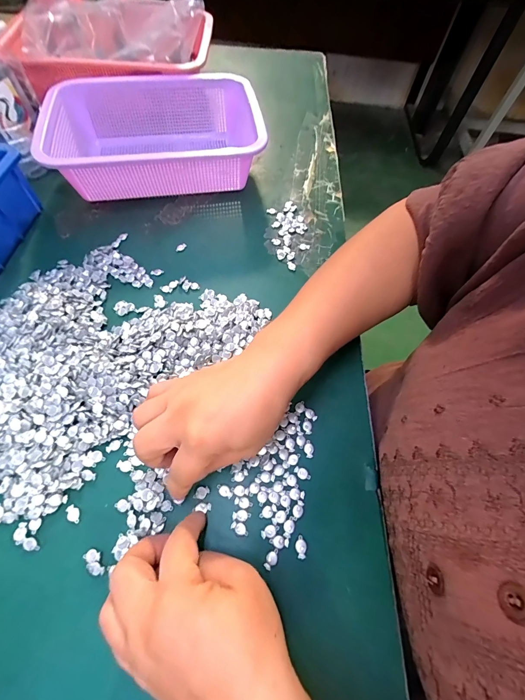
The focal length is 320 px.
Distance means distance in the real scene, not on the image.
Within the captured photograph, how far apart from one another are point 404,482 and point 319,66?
2.394 ft

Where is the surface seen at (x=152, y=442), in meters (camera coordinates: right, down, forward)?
(-0.075, 0.063, 0.220)

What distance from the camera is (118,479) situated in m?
0.263

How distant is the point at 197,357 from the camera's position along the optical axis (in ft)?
0.992

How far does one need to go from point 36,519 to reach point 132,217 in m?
0.341

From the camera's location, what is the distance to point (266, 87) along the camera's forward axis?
0.548 meters

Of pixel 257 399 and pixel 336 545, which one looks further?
pixel 336 545

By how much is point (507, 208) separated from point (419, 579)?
0.234m

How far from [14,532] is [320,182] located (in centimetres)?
51.1

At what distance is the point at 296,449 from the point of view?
0.909 ft

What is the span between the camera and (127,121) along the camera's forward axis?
44.2cm

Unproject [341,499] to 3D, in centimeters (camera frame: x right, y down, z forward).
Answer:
(6.3, 12.0, 26.1)

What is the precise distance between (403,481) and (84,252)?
39.4 cm

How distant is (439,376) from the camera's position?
8.40 inches

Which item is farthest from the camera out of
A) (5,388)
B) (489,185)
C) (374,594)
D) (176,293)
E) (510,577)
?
(176,293)

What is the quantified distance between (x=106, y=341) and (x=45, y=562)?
180mm

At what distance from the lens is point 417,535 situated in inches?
7.59

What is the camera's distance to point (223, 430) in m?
0.210

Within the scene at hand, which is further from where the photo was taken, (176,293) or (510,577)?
(176,293)

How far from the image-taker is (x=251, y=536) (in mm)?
246

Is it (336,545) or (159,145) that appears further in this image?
(159,145)

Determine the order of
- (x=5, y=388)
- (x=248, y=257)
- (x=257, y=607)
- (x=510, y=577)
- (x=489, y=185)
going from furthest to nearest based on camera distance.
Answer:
1. (x=248, y=257)
2. (x=5, y=388)
3. (x=489, y=185)
4. (x=257, y=607)
5. (x=510, y=577)

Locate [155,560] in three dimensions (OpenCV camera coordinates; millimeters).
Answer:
(-69, 136, 211)
